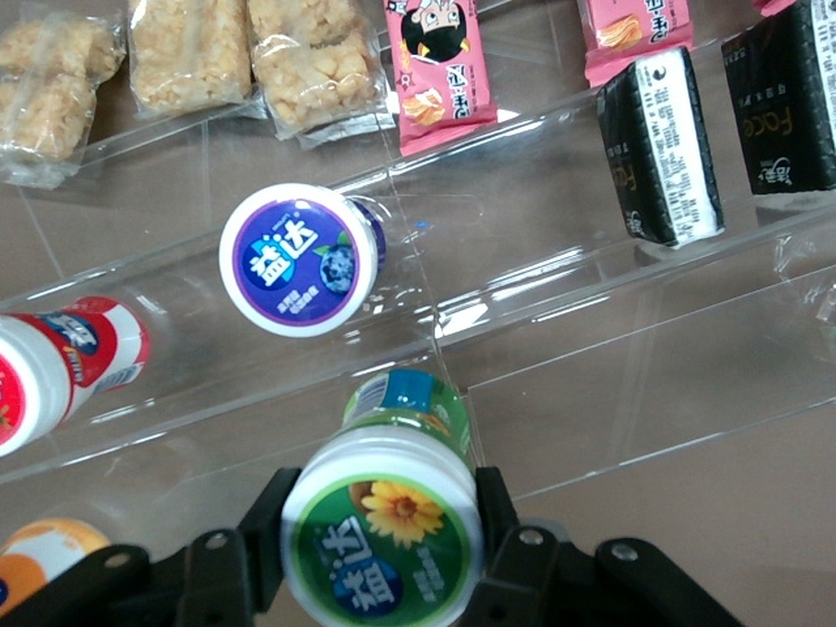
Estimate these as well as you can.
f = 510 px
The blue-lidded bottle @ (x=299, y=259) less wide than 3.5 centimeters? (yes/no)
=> no
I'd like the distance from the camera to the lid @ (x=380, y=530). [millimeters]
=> 125 millimeters
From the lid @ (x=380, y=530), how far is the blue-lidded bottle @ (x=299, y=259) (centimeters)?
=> 9.5 centimeters
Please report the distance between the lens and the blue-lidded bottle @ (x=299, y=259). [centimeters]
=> 17.6 centimeters
